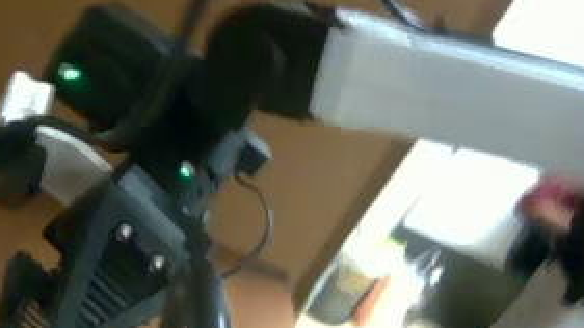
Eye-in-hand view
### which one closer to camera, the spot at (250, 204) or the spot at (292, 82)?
spot at (292, 82)

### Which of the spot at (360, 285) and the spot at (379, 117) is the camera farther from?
spot at (360, 285)

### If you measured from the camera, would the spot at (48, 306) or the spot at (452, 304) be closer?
spot at (48, 306)

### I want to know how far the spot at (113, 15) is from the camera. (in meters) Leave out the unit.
0.389

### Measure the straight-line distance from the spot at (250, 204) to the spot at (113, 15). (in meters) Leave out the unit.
0.624

